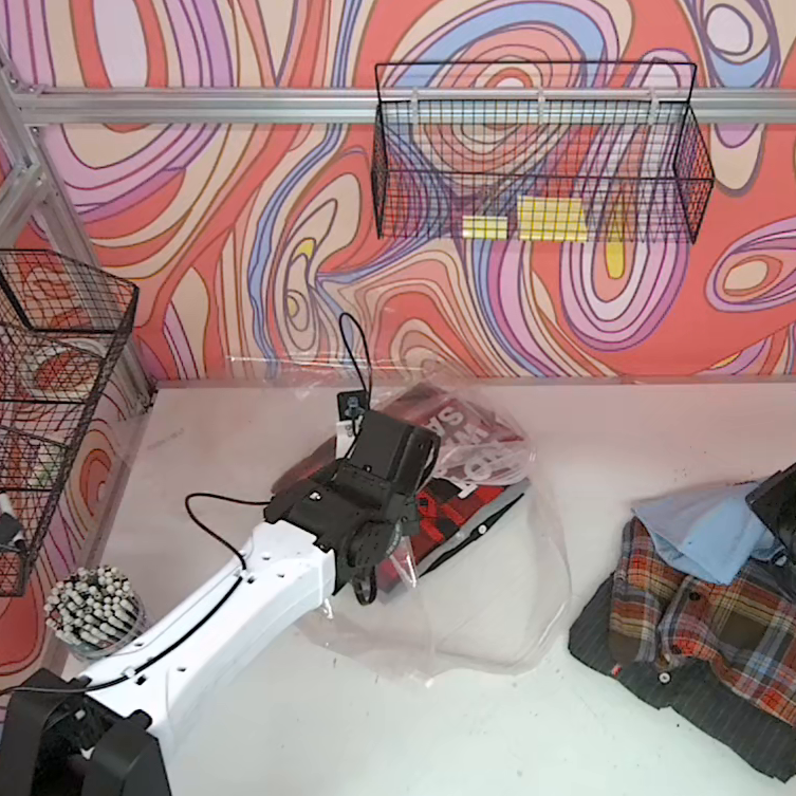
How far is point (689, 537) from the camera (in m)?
0.903
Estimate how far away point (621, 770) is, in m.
0.855
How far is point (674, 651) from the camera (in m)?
0.873
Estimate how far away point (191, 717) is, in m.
0.470
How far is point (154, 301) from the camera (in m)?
1.151
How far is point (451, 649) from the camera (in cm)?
95.0
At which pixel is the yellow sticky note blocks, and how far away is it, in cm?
(548, 219), 84.0 cm
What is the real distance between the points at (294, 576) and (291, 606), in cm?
2.5
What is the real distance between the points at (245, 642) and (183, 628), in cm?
4.2
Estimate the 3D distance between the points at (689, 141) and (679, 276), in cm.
26.9
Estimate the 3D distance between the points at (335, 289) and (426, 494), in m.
0.345
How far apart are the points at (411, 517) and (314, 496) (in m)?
0.184
